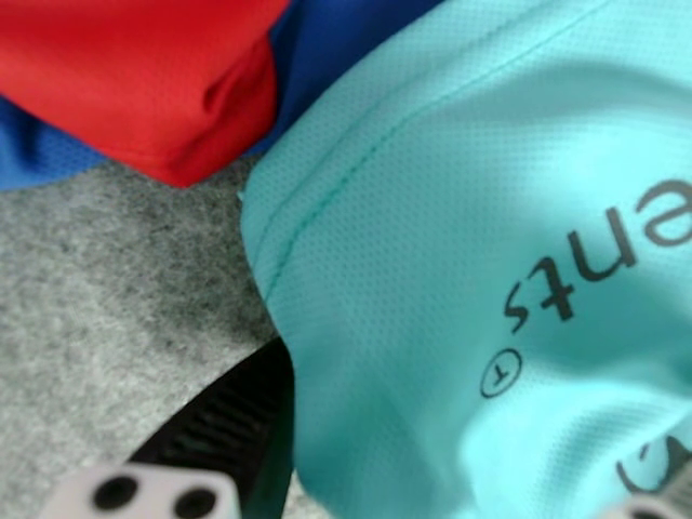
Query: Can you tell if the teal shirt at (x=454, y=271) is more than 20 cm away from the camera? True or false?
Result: false
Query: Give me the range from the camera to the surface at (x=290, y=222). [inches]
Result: 3.7 in
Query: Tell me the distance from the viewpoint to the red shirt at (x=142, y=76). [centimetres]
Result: 7.8 cm
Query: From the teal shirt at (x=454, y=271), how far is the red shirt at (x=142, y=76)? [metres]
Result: 0.062 m
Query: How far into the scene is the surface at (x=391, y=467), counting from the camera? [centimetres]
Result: 9.4 cm
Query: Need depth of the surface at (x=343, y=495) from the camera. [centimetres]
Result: 9.7 cm
